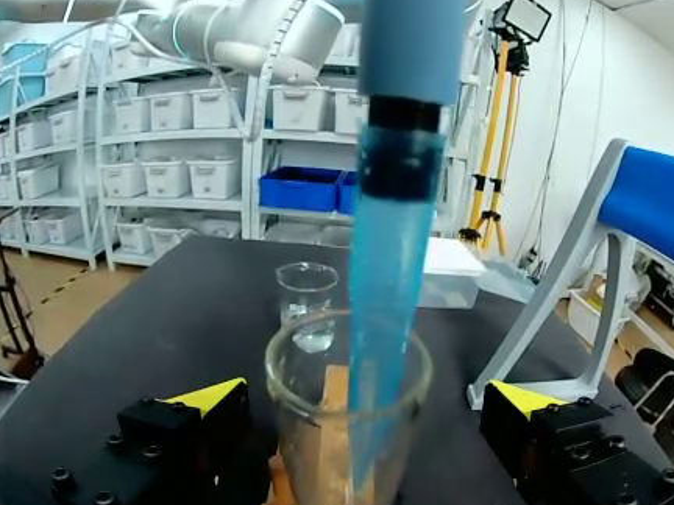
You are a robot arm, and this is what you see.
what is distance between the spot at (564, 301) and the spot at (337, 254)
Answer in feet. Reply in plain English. Around 7.8 feet, point to point.
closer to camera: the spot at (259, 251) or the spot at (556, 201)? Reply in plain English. The spot at (259, 251) is closer to the camera.
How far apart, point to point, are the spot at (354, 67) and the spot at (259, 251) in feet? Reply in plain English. ~4.5 feet
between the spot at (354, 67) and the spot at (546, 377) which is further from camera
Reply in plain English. The spot at (354, 67) is farther.
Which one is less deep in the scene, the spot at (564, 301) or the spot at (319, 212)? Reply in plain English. I'd say the spot at (319, 212).
